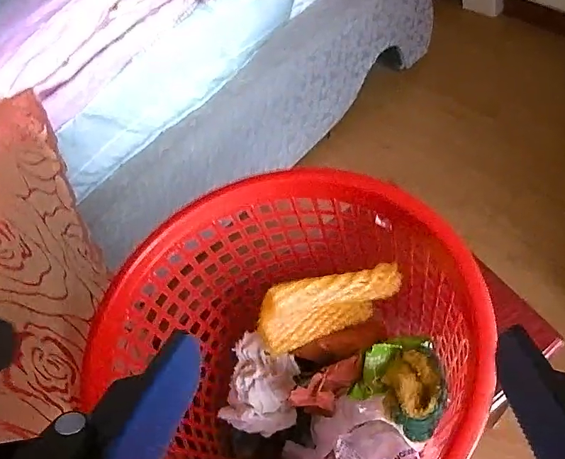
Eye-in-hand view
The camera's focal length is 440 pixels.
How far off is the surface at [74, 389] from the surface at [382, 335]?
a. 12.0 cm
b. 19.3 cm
b.
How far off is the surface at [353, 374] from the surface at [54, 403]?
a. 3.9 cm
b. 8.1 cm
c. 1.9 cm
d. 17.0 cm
d.
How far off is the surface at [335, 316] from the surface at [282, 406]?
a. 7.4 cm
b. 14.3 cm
a.
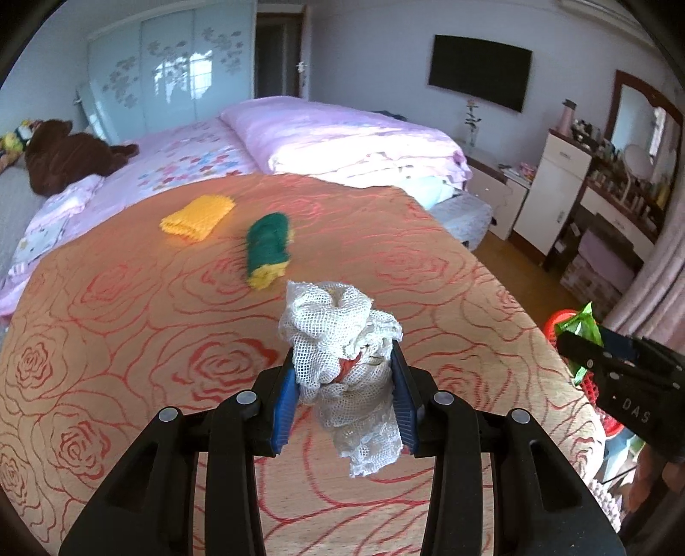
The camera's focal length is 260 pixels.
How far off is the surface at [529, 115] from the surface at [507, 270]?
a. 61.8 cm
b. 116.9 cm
b.
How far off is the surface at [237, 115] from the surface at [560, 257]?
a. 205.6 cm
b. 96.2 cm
a.
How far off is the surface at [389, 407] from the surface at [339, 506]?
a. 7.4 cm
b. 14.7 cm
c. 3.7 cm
a.
